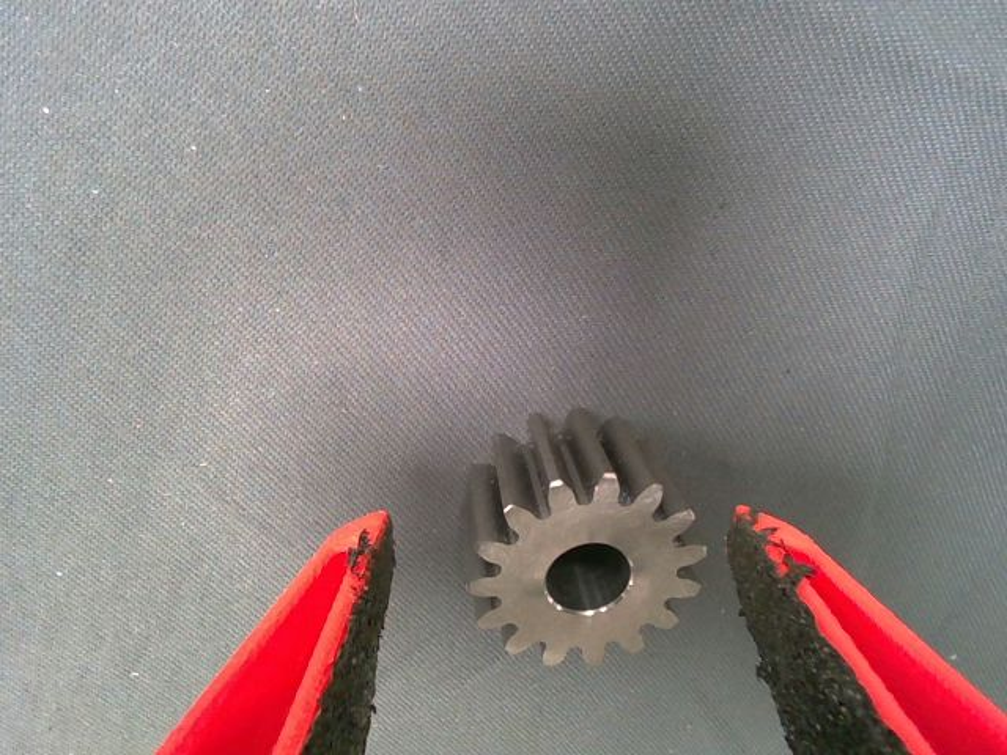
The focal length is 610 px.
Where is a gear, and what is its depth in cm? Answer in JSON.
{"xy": [582, 511], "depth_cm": 10.2}
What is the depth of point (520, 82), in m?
0.100
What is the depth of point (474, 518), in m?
0.109
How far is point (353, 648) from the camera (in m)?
0.072
